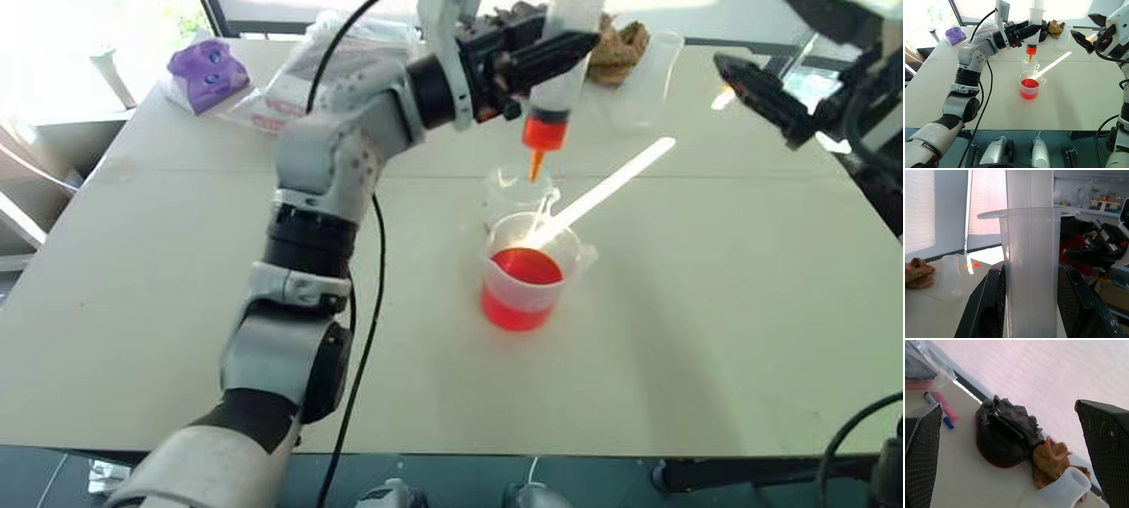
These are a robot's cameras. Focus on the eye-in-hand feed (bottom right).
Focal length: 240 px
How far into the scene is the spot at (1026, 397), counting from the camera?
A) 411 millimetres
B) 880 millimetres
B)
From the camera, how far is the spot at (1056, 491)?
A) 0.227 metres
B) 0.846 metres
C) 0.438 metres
C)
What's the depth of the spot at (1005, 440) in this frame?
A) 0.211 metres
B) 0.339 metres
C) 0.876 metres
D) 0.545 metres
D)
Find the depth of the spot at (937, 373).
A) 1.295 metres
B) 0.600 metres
B)
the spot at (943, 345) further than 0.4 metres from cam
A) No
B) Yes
B)
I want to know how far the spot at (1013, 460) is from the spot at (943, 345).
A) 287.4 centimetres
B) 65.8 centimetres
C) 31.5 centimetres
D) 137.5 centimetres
B)
